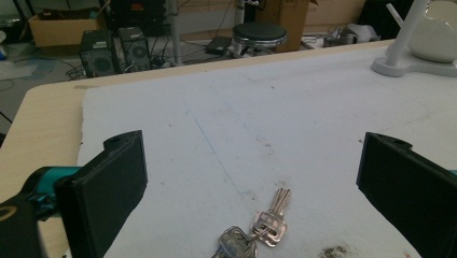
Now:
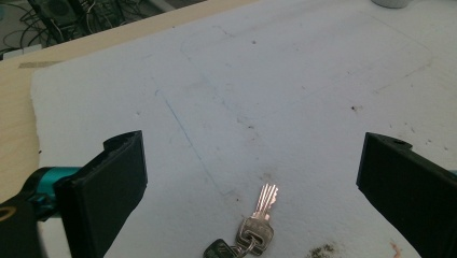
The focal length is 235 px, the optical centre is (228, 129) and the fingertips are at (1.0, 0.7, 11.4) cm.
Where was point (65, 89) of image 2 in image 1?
[111, 102]
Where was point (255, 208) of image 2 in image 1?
[269, 207]
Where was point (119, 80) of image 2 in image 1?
[156, 101]
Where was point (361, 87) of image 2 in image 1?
[367, 127]
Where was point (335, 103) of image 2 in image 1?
[343, 136]
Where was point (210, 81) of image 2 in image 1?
[234, 109]
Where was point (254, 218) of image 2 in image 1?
[269, 213]
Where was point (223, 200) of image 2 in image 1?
[240, 197]
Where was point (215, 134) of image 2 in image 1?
[235, 147]
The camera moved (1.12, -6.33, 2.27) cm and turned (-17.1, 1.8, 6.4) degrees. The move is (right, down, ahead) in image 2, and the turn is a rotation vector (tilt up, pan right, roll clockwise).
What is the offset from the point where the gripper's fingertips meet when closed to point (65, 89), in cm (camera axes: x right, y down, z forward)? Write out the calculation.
Same point in image 1: (111, 102)
Lens distortion: small
Corrected for the turn = (111, 102) rotated by (17.1, -1.8, -6.4) degrees = (86, 41)
Shift in y = 41 − 89 = -48 px
Pixels from centre = 41 − 129 = -88 px
Depth = (focal length × move down − pixels from centre × move ahead) / shift = (235 × (-6.33) − (-88) × 2.27) / (-48) = (-1487.55 − (-199.76)) / (-48) = -1287.79 / (-48) = 26.8 cm
Right of the camera ≈ -18.8 cm
Down from the camera ≈ -4.6 cm
Offset = (right, down, depth) − fingertips = (-18.8, -4.6, 26.8) − (1.0, 0.7, 11.4) = (-19.8, -5.3, 15.4) cm
Between the fingers? no
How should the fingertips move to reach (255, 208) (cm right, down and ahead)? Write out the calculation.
Same point in image 1: (269, 207)
Lens distortion: small
Corrected for the turn = (269, 207) rotated by (17.1, -1.8, -6.4) degrees = (264, 130)
Shift in y = 130 − 208 = -78 px
Pixels from centre = 130 − 129 = 1 px
Depth = (focal length × move down − pixels from centre × move ahead) / shift = (235 × (-6.33) − 1 × 2.27) / (-78) = (-1487.55 − 2.27) / (-78) = -1489.82 / (-78) = 19.1 cm
Right of the camera ≈ 2.2 cm
Down from the camera ≈ 6.6 cm
Offset = (right, down, depth) − fingertips = (2.2, 6.6, 19.1) − (1.0, 0.7, 11.4) = (1.2, 5.9, 7.7) cm
Between the fingers? no
